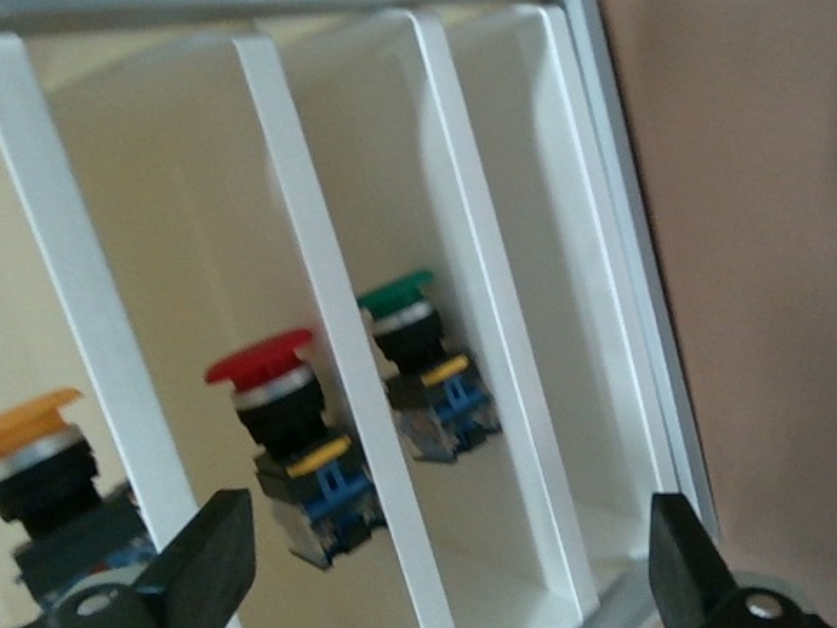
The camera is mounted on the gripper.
### From the camera's perspective, should a hand pushing the red button at pixel (281,418) sideways away from the gripper start on its right or left side?
(1) left
(2) right
(2)

### Which direction would be a mistaken instruction for sliding from the green button at pixel (411,347) over to the red button at pixel (281,418) in this image, right or left?
(1) left
(2) right
(2)

